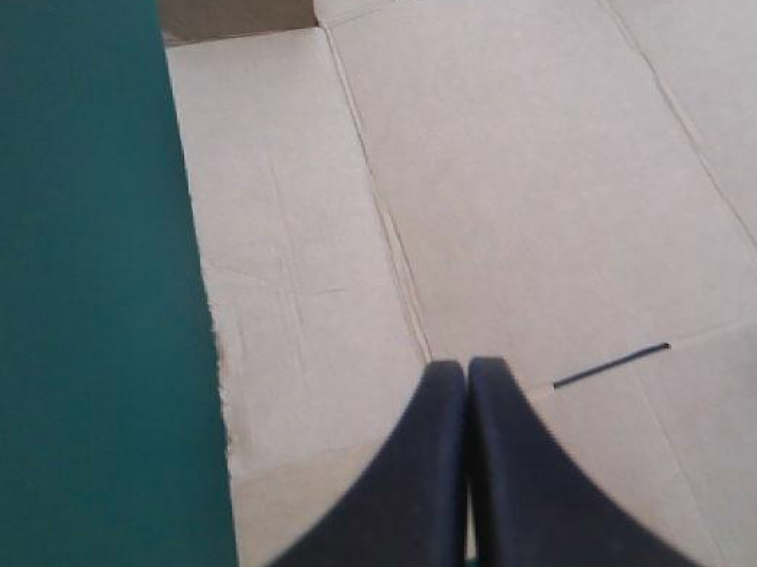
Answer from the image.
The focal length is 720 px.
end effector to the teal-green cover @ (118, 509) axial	187 mm.
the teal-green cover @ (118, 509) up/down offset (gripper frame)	Down: 189 mm.
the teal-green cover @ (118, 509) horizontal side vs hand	Left.
